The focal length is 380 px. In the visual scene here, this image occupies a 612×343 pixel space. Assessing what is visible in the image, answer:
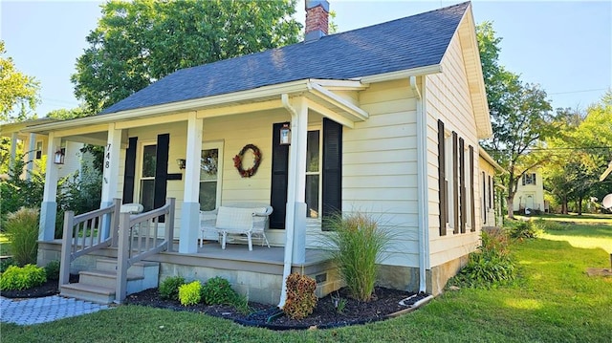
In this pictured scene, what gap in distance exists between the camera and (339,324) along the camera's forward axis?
3.82 meters

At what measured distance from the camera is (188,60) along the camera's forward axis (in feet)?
50.6

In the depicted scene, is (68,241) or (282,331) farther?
(68,241)

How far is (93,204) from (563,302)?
39.7 ft

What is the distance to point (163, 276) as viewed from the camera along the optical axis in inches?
215

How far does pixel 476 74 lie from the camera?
28.4 feet

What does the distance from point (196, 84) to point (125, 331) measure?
5.60 metres

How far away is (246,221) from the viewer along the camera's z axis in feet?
20.2

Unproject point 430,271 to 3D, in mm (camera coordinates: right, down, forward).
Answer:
(1667, 1341, 5121)

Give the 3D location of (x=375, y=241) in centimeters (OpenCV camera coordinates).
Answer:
(83, 84, 459)

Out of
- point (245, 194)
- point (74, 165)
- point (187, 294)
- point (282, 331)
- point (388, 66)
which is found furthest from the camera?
point (74, 165)

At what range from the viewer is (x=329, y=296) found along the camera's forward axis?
484 cm

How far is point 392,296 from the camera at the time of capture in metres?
4.93

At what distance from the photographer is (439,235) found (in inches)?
225

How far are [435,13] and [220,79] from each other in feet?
14.4

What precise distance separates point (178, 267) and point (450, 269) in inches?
166

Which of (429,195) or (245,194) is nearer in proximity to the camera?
(429,195)

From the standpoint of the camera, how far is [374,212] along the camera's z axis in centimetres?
546

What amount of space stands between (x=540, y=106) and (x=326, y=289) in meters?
22.6

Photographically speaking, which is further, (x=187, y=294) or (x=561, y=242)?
(x=561, y=242)

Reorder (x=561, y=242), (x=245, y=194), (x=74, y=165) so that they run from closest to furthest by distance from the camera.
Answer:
(x=245, y=194) < (x=561, y=242) < (x=74, y=165)

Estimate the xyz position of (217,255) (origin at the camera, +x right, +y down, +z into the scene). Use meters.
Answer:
(-1.18, 1.12, 5.12)

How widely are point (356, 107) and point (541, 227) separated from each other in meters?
15.6
